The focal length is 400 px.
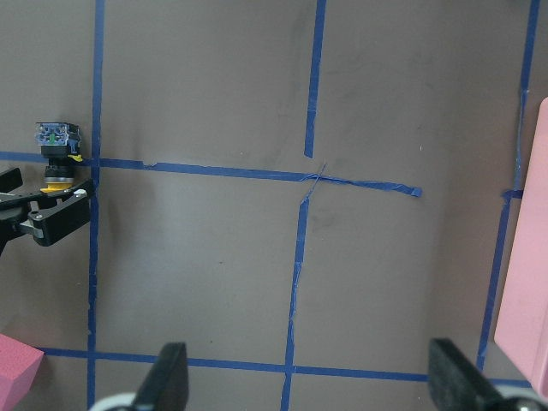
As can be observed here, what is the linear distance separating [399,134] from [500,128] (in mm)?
115

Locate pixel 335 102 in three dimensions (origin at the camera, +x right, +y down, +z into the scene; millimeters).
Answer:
(68, -117, 447)

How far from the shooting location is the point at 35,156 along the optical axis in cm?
45.6

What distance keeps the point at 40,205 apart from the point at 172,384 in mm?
352

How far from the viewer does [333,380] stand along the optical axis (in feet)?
1.611

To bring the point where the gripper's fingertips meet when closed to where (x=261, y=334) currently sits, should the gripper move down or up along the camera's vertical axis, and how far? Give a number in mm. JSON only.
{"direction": "down", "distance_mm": 97}

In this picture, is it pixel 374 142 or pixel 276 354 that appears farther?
pixel 276 354

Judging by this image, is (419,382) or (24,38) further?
(419,382)

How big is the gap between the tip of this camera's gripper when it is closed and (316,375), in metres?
0.364

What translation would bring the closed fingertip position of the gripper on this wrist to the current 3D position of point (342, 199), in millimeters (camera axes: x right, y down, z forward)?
(67, -66, 301)

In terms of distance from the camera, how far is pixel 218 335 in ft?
1.584

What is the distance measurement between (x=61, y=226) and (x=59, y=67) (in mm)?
187

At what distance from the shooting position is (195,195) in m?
0.461

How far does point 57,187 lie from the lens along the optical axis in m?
0.430

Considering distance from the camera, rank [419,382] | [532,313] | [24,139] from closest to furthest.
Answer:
[532,313]
[24,139]
[419,382]

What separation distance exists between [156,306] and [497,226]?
415 mm

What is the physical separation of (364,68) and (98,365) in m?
0.473

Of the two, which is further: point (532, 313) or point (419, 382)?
point (419, 382)

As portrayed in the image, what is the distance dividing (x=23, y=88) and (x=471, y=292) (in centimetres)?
57.1

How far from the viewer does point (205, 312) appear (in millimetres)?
479

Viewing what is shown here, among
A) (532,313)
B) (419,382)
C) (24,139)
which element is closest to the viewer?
(532,313)

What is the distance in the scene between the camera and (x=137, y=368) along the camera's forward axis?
488 mm

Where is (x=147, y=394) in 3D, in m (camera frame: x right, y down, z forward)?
(-0.036, 0.053, 0.112)

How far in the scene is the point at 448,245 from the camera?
469 millimetres

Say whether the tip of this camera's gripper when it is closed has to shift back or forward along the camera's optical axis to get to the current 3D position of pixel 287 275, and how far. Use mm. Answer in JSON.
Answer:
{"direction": "forward", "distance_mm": 313}

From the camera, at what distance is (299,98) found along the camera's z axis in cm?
44.6

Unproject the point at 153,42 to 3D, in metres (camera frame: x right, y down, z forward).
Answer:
(-0.134, -0.181, 0.438)
